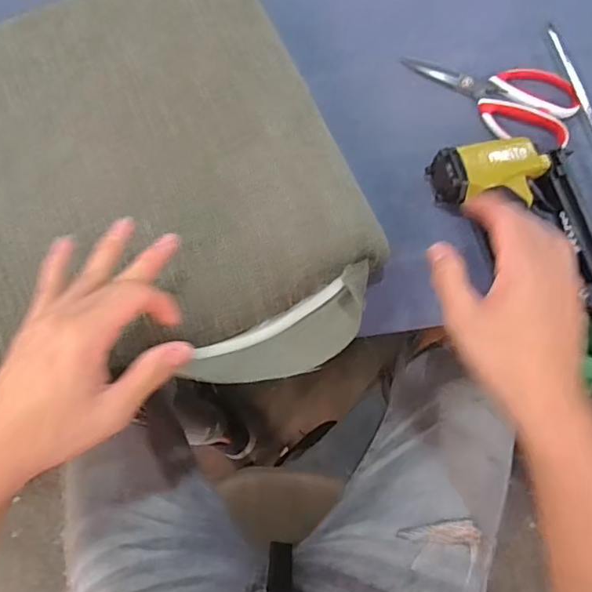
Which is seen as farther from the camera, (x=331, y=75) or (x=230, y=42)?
(x=331, y=75)

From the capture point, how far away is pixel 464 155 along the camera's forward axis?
0.504m

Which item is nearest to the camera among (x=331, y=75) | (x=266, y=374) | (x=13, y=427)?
(x=13, y=427)

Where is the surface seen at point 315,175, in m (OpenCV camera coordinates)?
(0.015, -0.105, 0.446)

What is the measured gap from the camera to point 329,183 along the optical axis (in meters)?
0.447

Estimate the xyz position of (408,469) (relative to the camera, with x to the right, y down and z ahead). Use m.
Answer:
(0.112, 0.176, 0.534)

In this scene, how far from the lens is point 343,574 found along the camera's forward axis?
1.631ft

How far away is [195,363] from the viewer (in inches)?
16.33

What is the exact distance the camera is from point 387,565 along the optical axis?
49.2cm

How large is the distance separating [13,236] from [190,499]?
0.332 metres

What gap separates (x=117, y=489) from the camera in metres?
0.522

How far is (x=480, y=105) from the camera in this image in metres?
0.559

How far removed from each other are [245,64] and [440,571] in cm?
50.4

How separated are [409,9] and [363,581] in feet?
1.975

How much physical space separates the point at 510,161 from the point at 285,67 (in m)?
0.229

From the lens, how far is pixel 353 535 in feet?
1.684

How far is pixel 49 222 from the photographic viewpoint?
0.414 m

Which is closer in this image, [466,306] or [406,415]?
[466,306]

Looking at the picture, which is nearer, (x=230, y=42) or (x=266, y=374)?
(x=266, y=374)

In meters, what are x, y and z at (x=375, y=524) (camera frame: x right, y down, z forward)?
(0.076, 0.225, 0.514)

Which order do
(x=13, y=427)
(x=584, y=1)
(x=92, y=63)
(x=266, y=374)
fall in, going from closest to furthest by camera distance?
1. (x=13, y=427)
2. (x=266, y=374)
3. (x=92, y=63)
4. (x=584, y=1)

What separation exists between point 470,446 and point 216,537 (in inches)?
10.94

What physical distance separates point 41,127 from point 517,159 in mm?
442
